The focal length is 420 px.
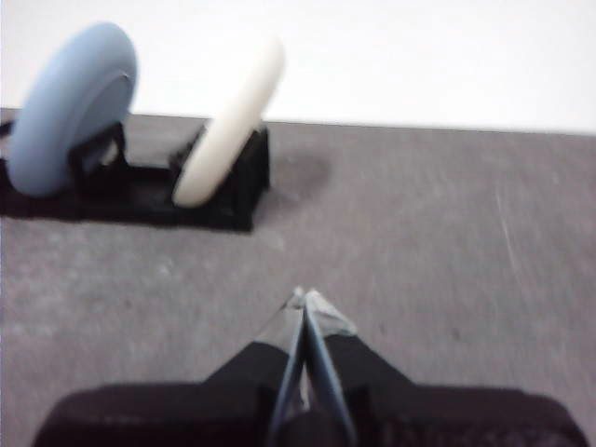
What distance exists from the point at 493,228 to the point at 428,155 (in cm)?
21.6

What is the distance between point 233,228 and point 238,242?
22 millimetres

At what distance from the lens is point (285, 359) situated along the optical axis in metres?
0.089

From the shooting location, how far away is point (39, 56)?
2.555 feet

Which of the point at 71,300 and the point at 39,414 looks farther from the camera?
the point at 71,300

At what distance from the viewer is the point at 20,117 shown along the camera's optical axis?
1.136 ft

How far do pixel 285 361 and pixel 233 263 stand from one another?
0.994 feet

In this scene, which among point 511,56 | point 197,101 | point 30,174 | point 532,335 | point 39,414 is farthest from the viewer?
point 197,101

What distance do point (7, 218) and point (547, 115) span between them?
81.8 cm

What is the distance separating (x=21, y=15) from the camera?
0.747 m

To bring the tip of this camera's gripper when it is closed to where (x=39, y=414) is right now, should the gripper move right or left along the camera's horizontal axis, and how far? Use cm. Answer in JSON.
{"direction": "left", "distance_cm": 15.7}

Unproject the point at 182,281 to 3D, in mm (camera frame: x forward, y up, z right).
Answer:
(360, -51, -105)

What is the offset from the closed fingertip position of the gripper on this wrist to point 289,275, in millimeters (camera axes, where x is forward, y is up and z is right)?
(236, -21, -14)

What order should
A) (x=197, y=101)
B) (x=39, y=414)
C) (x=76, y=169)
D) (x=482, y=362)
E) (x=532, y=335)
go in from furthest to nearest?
(x=197, y=101) → (x=76, y=169) → (x=532, y=335) → (x=482, y=362) → (x=39, y=414)

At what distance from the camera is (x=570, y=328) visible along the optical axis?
316mm

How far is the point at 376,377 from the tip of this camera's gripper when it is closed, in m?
0.054

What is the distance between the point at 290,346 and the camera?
94 mm

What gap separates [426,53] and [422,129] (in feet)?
0.414

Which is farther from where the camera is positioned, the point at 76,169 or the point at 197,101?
the point at 197,101

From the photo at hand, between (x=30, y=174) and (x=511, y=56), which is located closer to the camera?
(x=30, y=174)

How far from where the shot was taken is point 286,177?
555 millimetres

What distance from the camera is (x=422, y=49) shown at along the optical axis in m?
0.713

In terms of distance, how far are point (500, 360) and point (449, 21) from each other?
59.2 cm

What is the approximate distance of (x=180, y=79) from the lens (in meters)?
0.776

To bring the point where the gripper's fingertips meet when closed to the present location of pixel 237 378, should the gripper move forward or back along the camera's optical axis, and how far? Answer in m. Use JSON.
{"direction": "back", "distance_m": 0.053}

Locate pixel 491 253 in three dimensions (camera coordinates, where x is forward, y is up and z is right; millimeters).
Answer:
(402, -30, 177)

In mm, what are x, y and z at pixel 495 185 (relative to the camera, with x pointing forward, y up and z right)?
(536, 46, 242)
